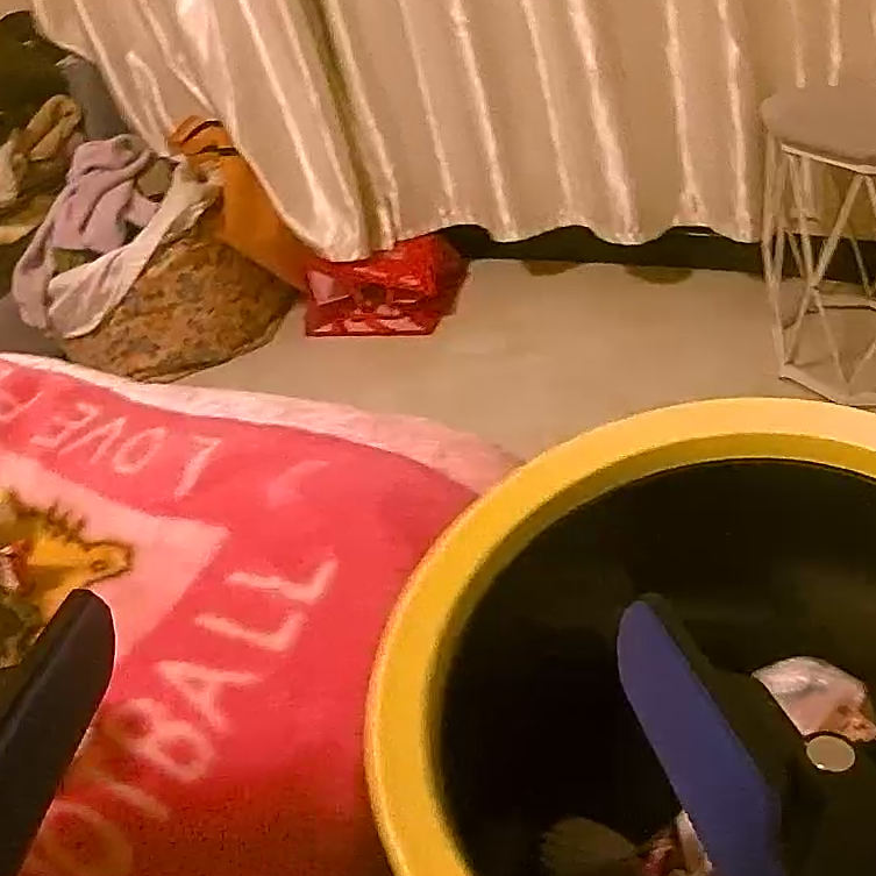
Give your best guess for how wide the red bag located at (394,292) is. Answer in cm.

About 18.5 centimetres

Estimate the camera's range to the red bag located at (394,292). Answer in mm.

About 1523 millimetres

